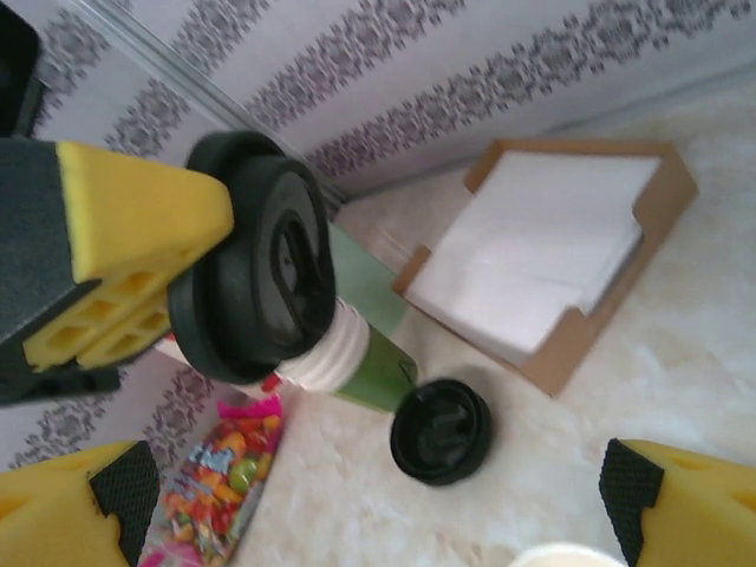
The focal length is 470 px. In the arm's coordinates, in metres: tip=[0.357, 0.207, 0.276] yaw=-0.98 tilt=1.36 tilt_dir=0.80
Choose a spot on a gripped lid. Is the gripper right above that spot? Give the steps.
Gripped lid: at (254, 278)
Spot straight below the gripper: below the picture
Gap right in the picture: about -0.023 m
Gap up in the picture: about 0.053 m
Picture right, in the arm's axes = (cos(yaw), sin(yaw)) = (cos(-0.98), sin(-0.98)) = (0.557, -0.830)
Picture up, in the arm's axes = (-sin(yaw), cos(yaw)) = (0.830, 0.557)
Move = gap right * picture right + gap up * picture up = -0.023 * (0.557, -0.830) + 0.053 * (0.830, 0.557) = (0.031, 0.049) m
Goal = tip + move = (0.357, 0.207) + (0.031, 0.049) = (0.388, 0.256) m
Length of the move = sqrt(0.031^2 + 0.049^2) = 0.058 m
Lined up (within 0.02 m)? 0.058 >= 0.02, so no
